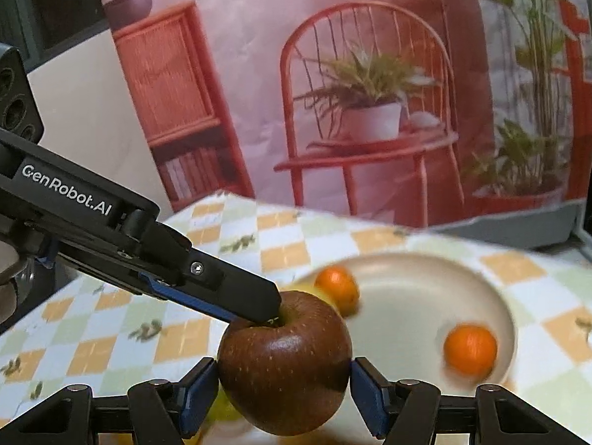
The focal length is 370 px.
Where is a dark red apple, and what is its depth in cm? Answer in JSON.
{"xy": [284, 363], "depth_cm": 12.3}
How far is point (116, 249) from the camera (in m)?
0.107
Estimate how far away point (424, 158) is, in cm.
83.5
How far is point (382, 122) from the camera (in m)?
0.787
